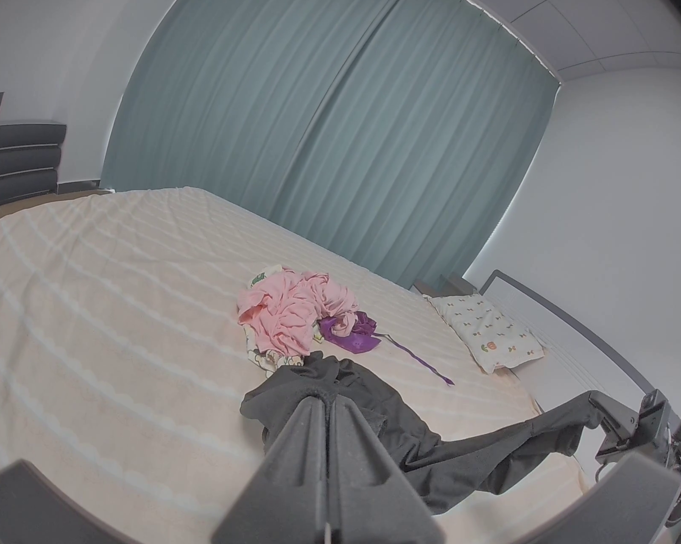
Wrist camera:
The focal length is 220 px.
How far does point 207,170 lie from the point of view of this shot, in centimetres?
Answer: 137.7cm.
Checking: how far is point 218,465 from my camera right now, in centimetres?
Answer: 16.7cm.
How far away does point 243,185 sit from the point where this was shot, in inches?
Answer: 56.7in.
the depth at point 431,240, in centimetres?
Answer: 168.1cm.
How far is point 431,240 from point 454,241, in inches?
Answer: 8.2in.
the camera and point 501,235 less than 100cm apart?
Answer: Nope.
